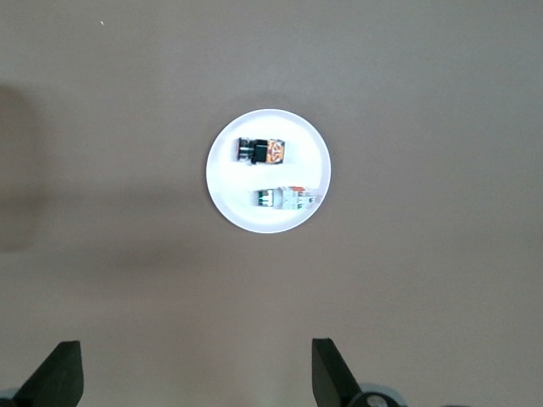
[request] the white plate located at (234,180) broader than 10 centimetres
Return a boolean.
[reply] True
